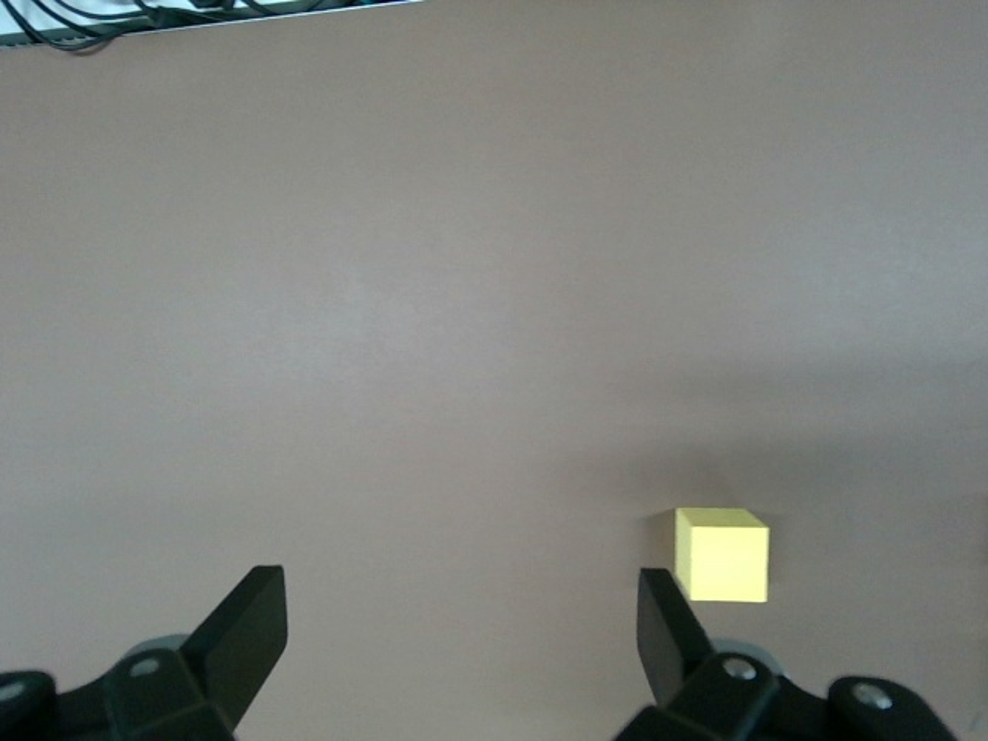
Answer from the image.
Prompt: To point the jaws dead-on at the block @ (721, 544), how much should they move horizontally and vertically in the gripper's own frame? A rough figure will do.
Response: 19 cm to the right, 10 cm down

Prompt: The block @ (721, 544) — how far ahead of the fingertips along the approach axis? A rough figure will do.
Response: 31 cm

